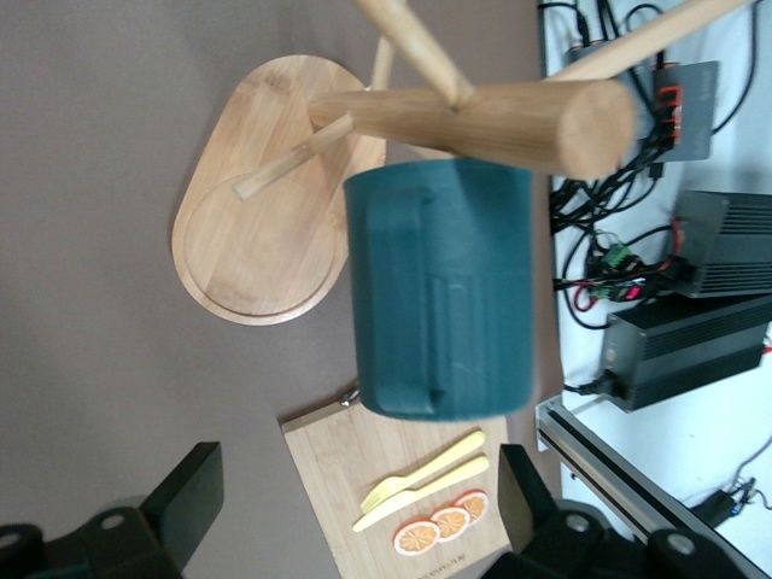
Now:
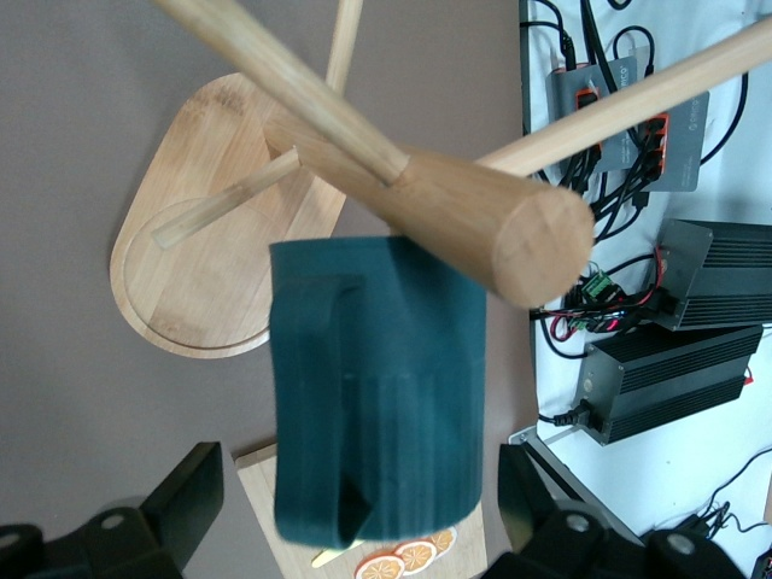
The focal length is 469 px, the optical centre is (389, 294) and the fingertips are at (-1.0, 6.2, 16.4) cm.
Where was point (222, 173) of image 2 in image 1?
[270, 149]
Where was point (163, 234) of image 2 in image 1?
[242, 185]
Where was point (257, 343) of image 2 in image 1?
[302, 310]
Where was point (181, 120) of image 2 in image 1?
[235, 100]
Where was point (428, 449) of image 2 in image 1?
[489, 342]
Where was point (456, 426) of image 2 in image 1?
[511, 325]
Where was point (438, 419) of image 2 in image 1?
[497, 316]
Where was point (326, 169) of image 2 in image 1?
[385, 121]
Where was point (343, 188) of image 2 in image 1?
[405, 131]
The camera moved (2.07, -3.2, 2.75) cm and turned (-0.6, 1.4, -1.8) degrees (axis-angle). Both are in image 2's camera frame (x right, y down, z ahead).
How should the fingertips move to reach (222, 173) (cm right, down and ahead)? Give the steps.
Same point in image 1: (270, 149)
Lens distortion: small
Without the rotation = (270, 149) rotated by (0.6, -1.4, 1.8) degrees = (262, 139)
Disparity in x = 262 - 222 = 40 px
Pixels from centre = 262 - 389 = -127 px
Depth = (focal length * move right - pixels from centre * move ahead) / disparity = (469 * 2.07 - (-127) * 2.75) / 40 = (970.83 - (-349.25)) / 40 = 1320.08 / 40 = 33.0 cm
Right of the camera = (x - centre x) * depth / focal length = (222 - 389) * 33.0 / 469 = -11.8 cm
Down from the camera = (y - centre y) * depth / focal length = (173 - 294) * 33.0 / 469 = -8.5 cm
Offset = (right, down, depth) - fingertips = (-11.8, -8.5, 33.0) - (-1.0, 6.2, 16.4) = (-10.8, -14.7, 16.6) cm
If I closed now, would that point be between the fingertips? no
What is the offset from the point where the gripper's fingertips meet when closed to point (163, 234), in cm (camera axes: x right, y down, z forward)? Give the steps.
Same point in image 1: (242, 185)
Lens distortion: small
Without the rotation = (242, 185) rotated by (0.6, -1.4, 1.8) degrees = (233, 174)
Disparity in x = 233 - 163 = 70 px
Pixels from centre = 233 - 389 = -156 px
Depth = (focal length * move right - pixels from centre * move ahead) / disparity = (469 * 2.07 - (-156) * 2.75) / 70 = (970.83 - (-429)) / 70 = 1399.83 / 70 = 20.0 cm
Right of the camera = (x - centre x) * depth / focal length = (163 - 389) * 20.0 / 469 = -9.6 cm
Down from the camera = (y - centre y) * depth / focal length = (234 - 294) * 20.0 / 469 = -2.6 cm
Offset = (right, down, depth) - fingertips = (-9.6, -2.6, 20.0) - (-1.0, 6.2, 16.4) = (-8.6, -8.8, 3.6) cm
If I closed now, would that point be between the fingertips? no
